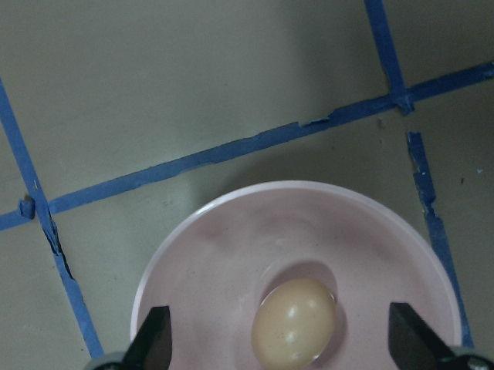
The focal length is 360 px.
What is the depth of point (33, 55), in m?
0.220
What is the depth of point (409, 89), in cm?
21.1
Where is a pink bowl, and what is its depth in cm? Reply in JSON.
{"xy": [266, 234], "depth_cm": 21.9}
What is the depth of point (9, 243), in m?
0.236
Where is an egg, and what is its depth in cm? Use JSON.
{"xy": [294, 321], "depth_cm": 19.6}
